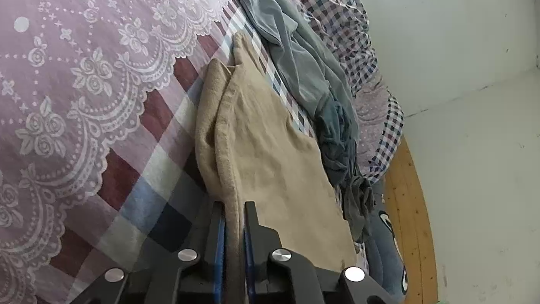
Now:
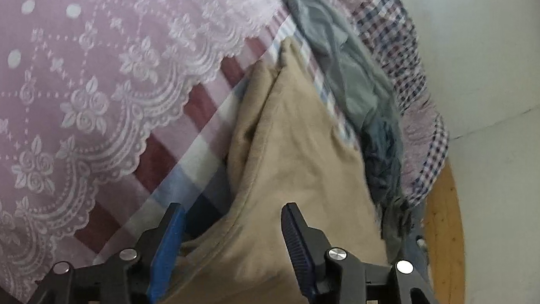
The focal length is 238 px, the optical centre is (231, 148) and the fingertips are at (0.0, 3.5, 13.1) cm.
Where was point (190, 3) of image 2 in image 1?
[141, 5]
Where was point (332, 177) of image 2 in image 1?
[290, 168]
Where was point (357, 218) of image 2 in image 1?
[318, 204]
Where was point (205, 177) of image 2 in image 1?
[169, 187]
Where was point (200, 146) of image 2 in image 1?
[159, 156]
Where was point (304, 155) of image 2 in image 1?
[263, 151]
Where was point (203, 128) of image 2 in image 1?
[161, 137]
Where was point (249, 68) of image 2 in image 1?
[203, 68]
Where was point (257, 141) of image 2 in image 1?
[221, 143]
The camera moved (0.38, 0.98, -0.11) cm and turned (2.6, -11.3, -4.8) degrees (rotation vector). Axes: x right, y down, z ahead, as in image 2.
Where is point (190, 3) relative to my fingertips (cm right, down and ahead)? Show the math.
Same point in image 1: (141, 5)
Lens distortion: too large to triangulate
Depth by eye ≈ 15.0 cm
Right of the camera ≈ -3.0 cm
Down from the camera ≈ -10.8 cm
Offset = (right, down, depth) - fingertips = (-3.0, -10.8, 15.0) - (0.0, 3.5, 13.1) = (-3.0, -14.3, 1.9) cm
Between the fingers? no
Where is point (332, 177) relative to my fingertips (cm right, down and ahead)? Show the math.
Same point in image 1: (290, 168)
Lens distortion: too large to triangulate
Depth by eye ≈ 24.9 cm
Right of the camera ≈ 11.4 cm
Down from the camera ≈ 3.3 cm
Offset = (right, down, depth) - fingertips = (11.4, 3.3, 24.9) - (0.0, 3.5, 13.1) = (11.4, -0.2, 11.8) cm
Between the fingers? no
